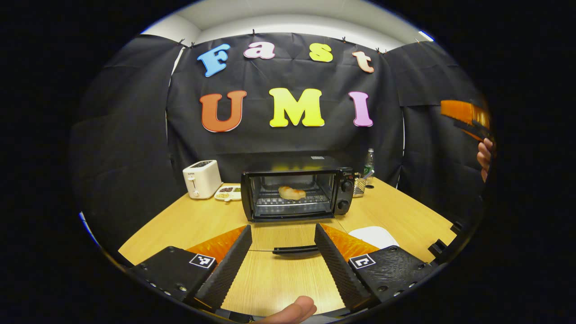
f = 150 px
How far away does the surface at (x=207, y=216) sit from the point where this was shot?
A) 45 centimetres
B) 203 centimetres
C) 431 centimetres
D) 95 centimetres
Answer: A
How far away does the surface at (x=221, y=264) sit from the point where this was shot?
A) 7 centimetres
B) 17 centimetres
C) 10 centimetres
Answer: A
How far away does the surface at (x=260, y=127) sit from the point where this was shot?
A) 361 centimetres
B) 83 centimetres
C) 173 centimetres
D) 750 centimetres
Answer: B
